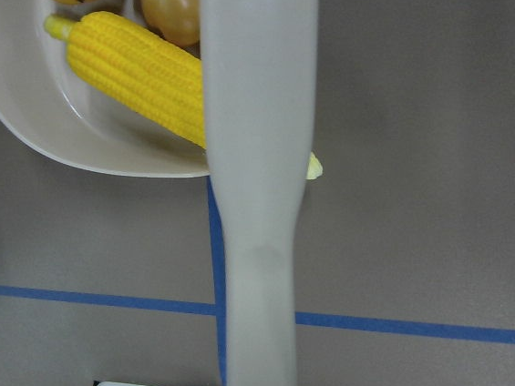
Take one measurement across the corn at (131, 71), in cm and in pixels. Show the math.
Actual size: about 4.8 cm
Endpoints: (116, 99), (153, 33)
Size in the image = sqrt((153 - 116)^2 + (99 - 33)^2) = 76 px
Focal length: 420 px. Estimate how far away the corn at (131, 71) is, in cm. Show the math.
Distance = focal length * actual size / size in the image = 420 * 4.8 / 76 = 26.5 cm
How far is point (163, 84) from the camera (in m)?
0.25
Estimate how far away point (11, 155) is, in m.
0.37
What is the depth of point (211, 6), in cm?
11.5
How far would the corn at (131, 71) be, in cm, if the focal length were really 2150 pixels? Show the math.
Distance = focal length * actual size / size in the image = 2150 * 4.8 / 76 = 135.8 cm
